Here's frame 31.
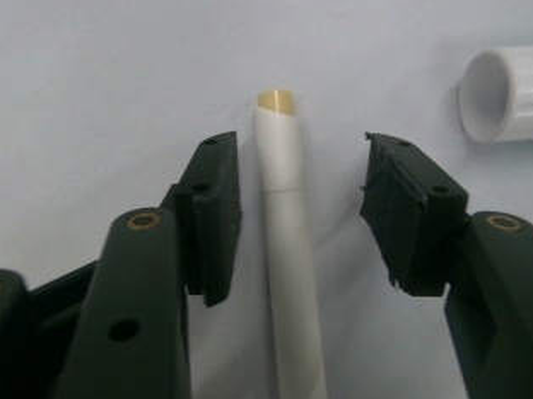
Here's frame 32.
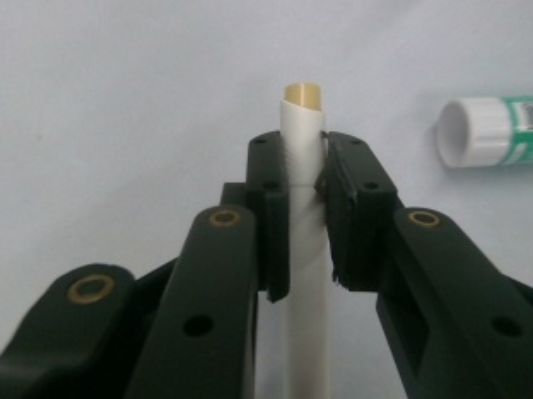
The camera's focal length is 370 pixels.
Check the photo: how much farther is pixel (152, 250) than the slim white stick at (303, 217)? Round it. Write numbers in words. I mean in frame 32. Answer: four centimetres
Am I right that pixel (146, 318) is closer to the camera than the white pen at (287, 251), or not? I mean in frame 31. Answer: yep
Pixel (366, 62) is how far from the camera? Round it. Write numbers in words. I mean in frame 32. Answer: fifteen centimetres
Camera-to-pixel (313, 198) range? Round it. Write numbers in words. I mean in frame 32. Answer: ten centimetres
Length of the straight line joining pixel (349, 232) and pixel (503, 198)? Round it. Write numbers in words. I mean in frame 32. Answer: nine centimetres
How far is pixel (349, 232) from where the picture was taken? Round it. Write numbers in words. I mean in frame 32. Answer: eight centimetres
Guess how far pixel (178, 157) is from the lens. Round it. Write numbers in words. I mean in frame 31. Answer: eleven centimetres
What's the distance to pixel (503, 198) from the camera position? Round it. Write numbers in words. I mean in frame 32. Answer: fourteen centimetres
